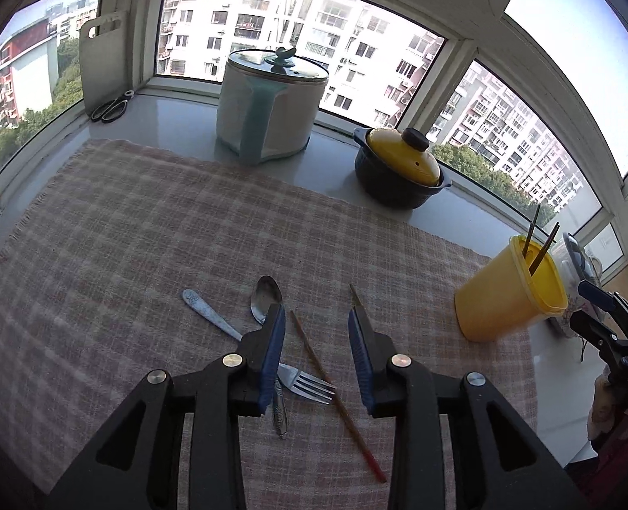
camera-nearest of the spoon at (265,295) and the fork at (306,384) - The fork.
depth of the cloth at (149,235) - 257 millimetres.
more remote of the yellow lid at (401,169) and the red-tipped chopstick at (336,399) - The yellow lid.
point-to-point distance the cloth at (149,235)–the red-tipped chopstick at (336,399) - 276 millimetres.
range to the surface at (328,335) - 265 millimetres.
real distance the surface at (181,343) to the yellow lid at (401,169) - 367 millimetres.
camera depth of the surface at (206,168) - 342 millimetres.
